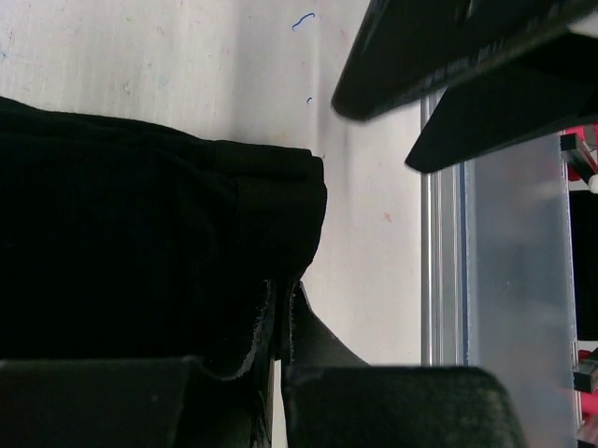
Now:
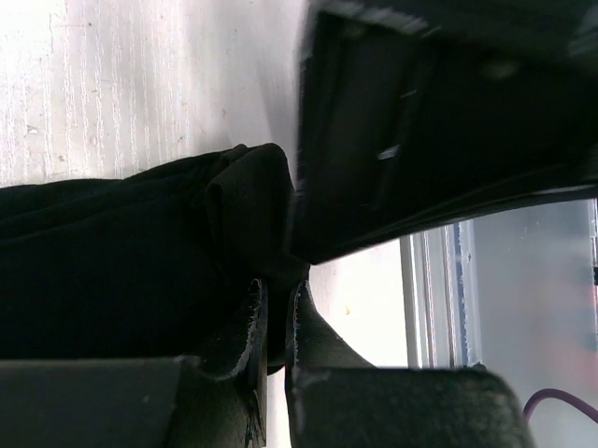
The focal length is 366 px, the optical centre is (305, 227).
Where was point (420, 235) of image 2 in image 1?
[437, 352]
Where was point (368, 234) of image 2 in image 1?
moved
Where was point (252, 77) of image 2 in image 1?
[328, 226]
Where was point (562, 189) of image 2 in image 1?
moved
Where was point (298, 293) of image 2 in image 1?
on the gripper
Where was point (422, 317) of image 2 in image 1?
hidden
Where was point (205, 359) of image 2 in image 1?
on the gripper
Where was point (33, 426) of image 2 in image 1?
on the gripper
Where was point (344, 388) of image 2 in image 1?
on the gripper
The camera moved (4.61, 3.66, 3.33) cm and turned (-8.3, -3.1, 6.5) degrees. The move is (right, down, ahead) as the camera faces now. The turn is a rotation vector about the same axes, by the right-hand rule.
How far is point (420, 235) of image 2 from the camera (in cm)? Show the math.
Match in image 1: (437, 352)
Lens distortion: small
Corrected for the turn = (437, 352) rotated by (8.3, 3.1, -6.5) degrees = (465, 281)
Disparity in y = 281 - 235 = 46 px
Pixels from centre = 281 - 227 = 54 px
Depth = (focal length × move down - pixels from centre × move ahead) / disparity = (366 × 3.66 - 54 × 3.33) / 46 = (1339.56 - 179.82) / 46 = 1159.74 / 46 = 25.2 cm
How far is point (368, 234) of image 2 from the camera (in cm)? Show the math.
Match in image 1: it moved, so can't triangulate
Depth by eye ≈ 10.4 cm
